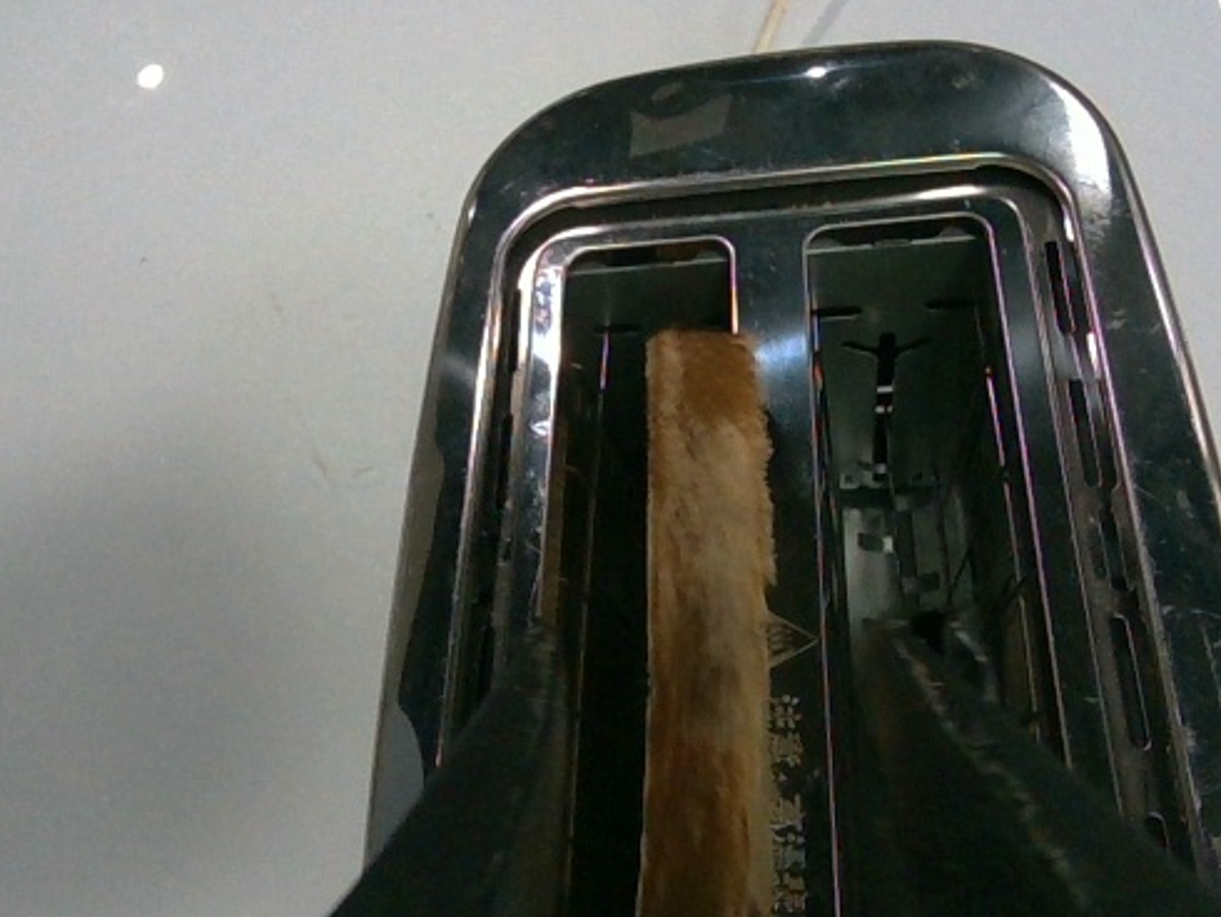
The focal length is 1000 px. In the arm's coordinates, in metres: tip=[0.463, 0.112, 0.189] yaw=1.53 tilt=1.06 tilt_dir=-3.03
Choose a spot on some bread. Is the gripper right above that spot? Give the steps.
Bread: at (701, 634)
Where the gripper would land: (740, 762)
Gap right in the image ≈ -0.004 m
Gap up in the image ≈ 0.018 m
Image right, in the arm's axes = (cos(yaw), sin(yaw)) = (cos(1.53), sin(1.53)) = (0.041, 0.999)
Image up, in the arm's axes = (-sin(yaw), cos(yaw)) = (-0.999, 0.041)
Move = gap right × image right + gap up × image up = -0.004 × (0.041, 0.999) + 0.018 × (-0.999, 0.041) = (-0.018, -0.003) m
New position = tip + move = (0.463, 0.112) + (-0.018, -0.003) = (0.445, 0.109) m
Length of the move = √((-0.018)² + (-0.003)²) = 0.018 m
Lined up (within 0.02 m)? 0.018 < 0.02, so yes
